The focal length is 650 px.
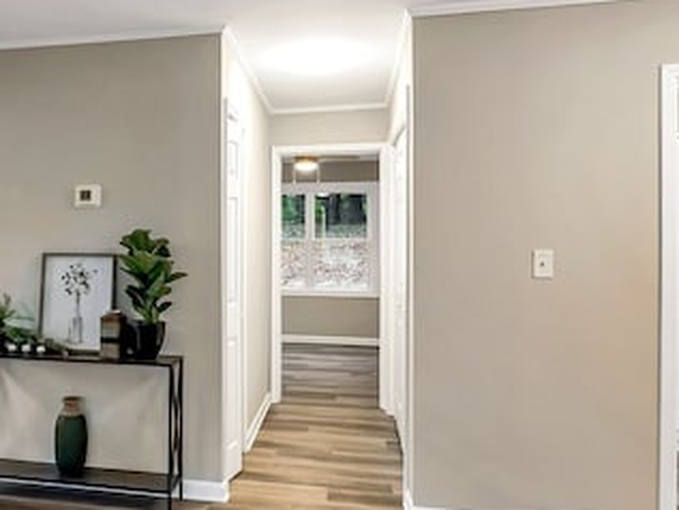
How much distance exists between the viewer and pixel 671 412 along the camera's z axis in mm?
3318

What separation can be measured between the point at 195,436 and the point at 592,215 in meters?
2.25

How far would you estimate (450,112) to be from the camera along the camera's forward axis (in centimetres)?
335

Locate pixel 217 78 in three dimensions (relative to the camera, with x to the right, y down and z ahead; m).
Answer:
(-0.67, -0.95, 3.43)

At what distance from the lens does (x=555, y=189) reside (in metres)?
3.33

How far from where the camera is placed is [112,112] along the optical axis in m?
3.46

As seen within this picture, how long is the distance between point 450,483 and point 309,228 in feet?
19.4

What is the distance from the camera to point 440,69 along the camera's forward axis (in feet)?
11.0

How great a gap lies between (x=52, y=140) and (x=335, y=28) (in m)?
1.71

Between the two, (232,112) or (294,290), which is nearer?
(232,112)

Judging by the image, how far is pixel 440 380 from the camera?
336 cm

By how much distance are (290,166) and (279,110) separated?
338 cm

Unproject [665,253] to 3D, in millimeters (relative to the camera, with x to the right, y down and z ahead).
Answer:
(1421, -7, 3307)

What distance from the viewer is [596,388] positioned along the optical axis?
3326 mm

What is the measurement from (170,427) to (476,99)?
2266 mm

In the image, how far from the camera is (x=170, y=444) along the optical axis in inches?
132

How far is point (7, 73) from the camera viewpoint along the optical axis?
11.4ft

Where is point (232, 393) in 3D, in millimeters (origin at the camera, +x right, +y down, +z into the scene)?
(-637, 804, 3737)

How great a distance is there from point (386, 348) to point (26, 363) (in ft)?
10.2

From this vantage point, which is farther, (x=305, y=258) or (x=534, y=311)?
(x=305, y=258)

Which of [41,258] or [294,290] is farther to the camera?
[294,290]
